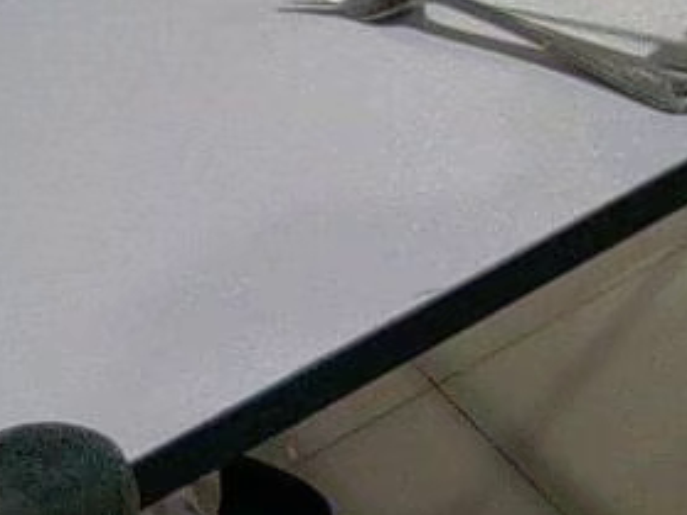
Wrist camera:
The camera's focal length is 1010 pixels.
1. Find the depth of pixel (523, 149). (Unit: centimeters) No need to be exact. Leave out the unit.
30
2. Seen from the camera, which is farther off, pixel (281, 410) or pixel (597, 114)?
pixel (597, 114)
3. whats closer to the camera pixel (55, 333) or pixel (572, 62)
pixel (55, 333)
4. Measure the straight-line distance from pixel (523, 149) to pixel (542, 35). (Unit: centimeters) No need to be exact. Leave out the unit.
6
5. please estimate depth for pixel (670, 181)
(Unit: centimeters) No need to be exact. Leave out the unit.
29
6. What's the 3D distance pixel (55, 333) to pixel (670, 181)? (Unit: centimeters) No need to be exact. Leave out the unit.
18
